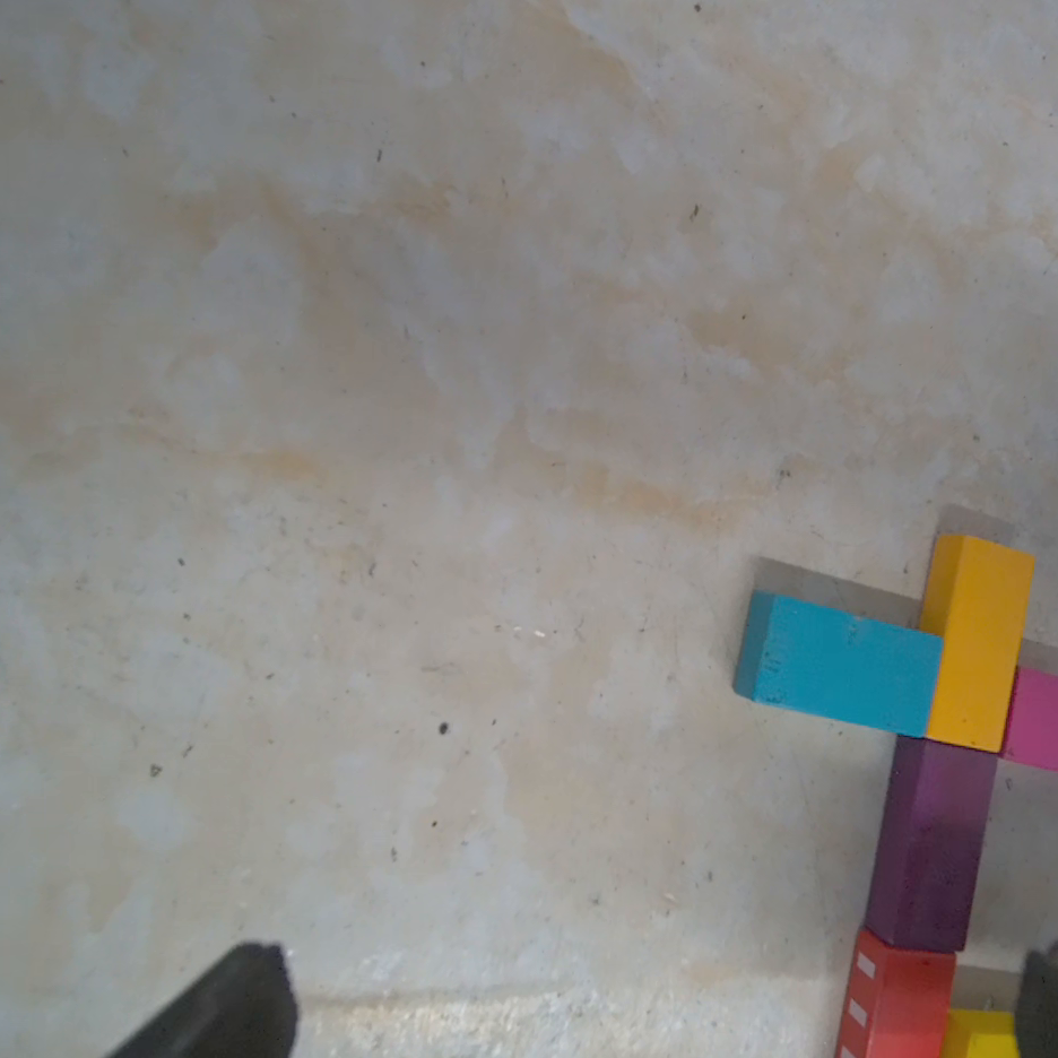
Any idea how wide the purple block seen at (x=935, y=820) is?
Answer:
3.1 centimeters
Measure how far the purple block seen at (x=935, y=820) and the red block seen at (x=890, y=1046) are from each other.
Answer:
6.3 centimeters
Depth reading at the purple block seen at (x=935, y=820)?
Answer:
23.2 centimeters
